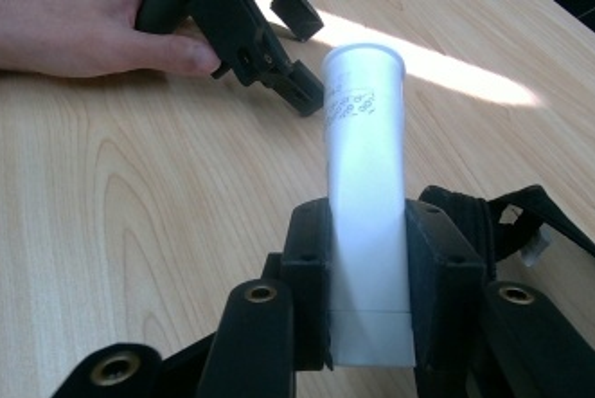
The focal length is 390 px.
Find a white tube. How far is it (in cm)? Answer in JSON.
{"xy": [362, 67], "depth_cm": 12.3}
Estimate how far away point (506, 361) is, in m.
0.061
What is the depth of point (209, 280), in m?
0.197
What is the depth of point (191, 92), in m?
0.269
